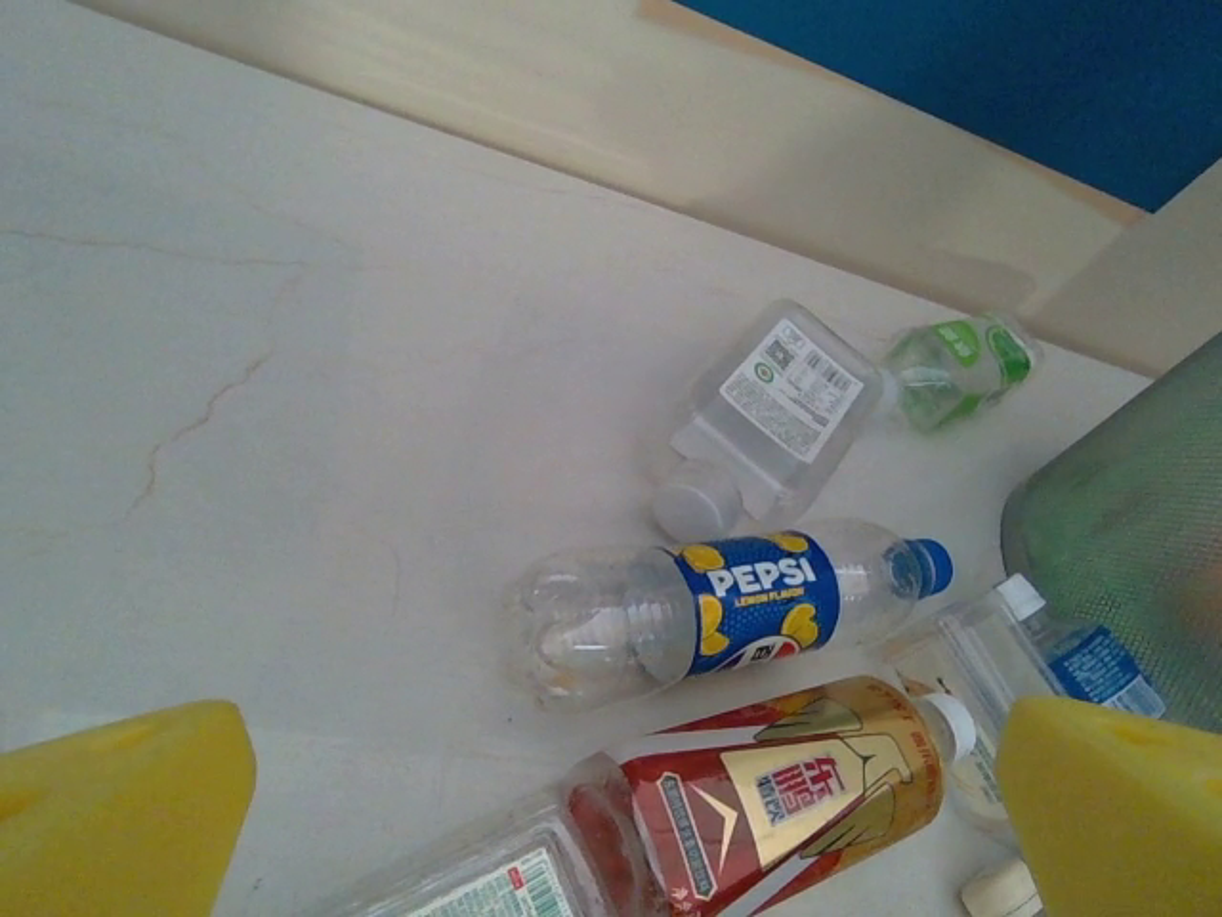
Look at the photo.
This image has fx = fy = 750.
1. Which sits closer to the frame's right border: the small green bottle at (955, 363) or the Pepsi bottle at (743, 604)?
the small green bottle
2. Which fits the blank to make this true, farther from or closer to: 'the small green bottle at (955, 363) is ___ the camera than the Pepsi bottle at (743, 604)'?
farther from
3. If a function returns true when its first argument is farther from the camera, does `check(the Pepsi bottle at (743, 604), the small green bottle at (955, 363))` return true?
no
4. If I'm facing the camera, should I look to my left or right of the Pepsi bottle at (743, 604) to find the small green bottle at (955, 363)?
left
